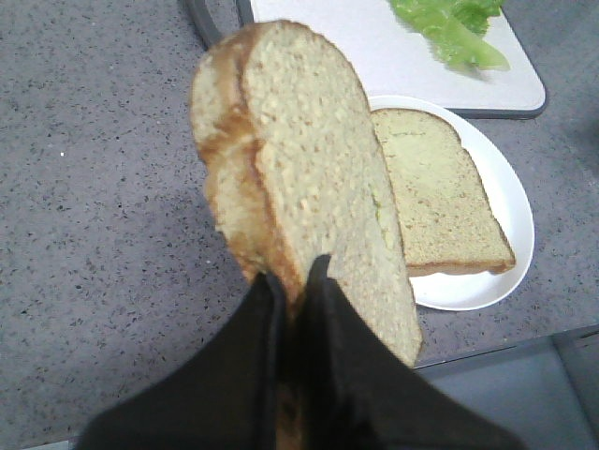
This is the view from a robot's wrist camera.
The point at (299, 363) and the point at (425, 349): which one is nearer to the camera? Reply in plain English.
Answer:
The point at (299, 363) and the point at (425, 349) differ in depth, and the closer of them is the point at (299, 363).
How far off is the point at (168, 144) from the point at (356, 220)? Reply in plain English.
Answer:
From the point at (356, 220) to the point at (168, 144) it is 0.211m.
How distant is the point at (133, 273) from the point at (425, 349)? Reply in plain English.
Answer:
From the point at (425, 349) to the point at (133, 273) it is 0.194m.
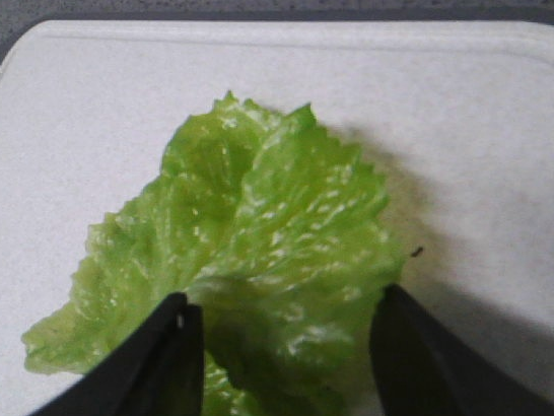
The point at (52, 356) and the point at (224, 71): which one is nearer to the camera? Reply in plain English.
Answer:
The point at (52, 356) and the point at (224, 71) differ in depth, and the closer of them is the point at (52, 356).
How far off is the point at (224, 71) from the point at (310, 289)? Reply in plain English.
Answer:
From the point at (310, 289) to the point at (224, 71) it is 0.114m.
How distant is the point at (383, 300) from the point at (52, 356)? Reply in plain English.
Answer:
From the point at (52, 356) to the point at (383, 300) it is 0.107m.
